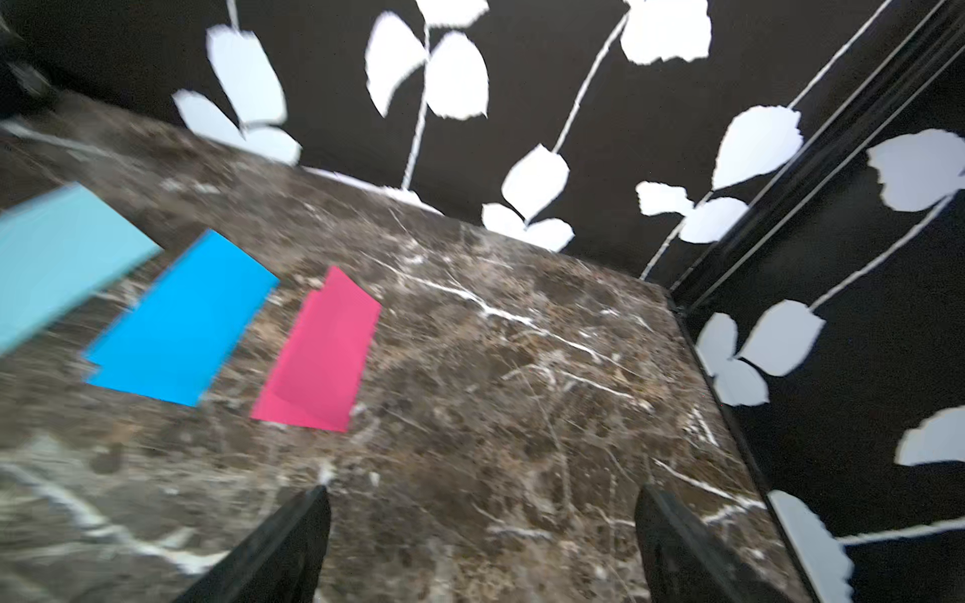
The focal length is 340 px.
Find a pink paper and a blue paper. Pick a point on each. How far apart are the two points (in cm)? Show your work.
Pink paper: pixel (316, 407), depth: about 24.1 cm
Blue paper: pixel (162, 353), depth: about 21.9 cm
Offset across the image: about 9.8 cm
Depth offset = 24.1 - 21.9 = 2.2 cm
Straight-line distance = sqrt(offset across the image^2 + depth offset^2) = sqrt(9.8^2 + 2.2^2) = 10.0 cm
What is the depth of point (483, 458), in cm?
26.2
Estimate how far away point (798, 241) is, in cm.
43.8
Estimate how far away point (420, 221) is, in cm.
42.9
